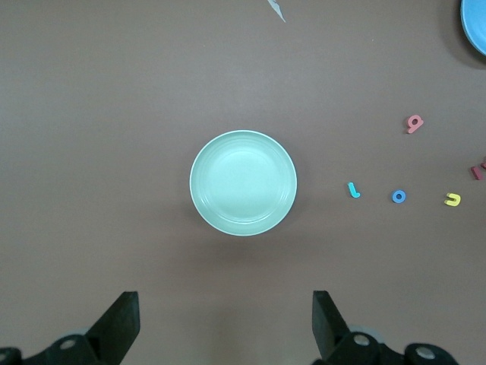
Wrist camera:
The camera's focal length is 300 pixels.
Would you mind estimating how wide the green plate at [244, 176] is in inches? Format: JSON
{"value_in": 7.7}
